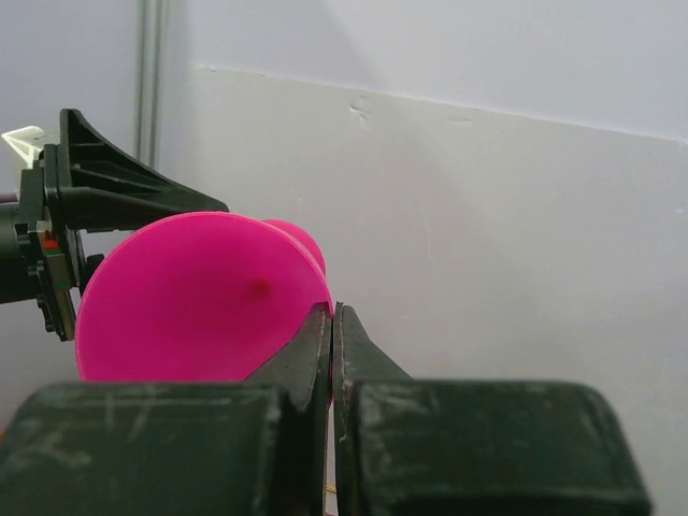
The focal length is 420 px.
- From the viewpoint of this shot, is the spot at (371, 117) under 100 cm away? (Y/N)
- Y
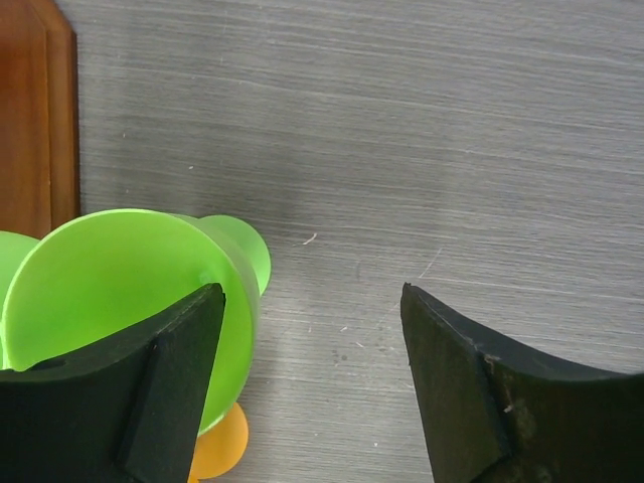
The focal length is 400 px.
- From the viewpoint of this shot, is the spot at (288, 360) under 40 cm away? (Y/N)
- Y
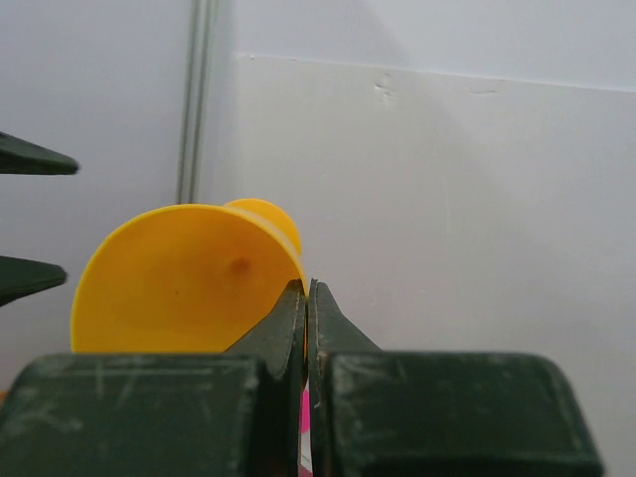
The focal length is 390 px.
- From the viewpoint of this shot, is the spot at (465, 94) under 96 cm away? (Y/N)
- Y
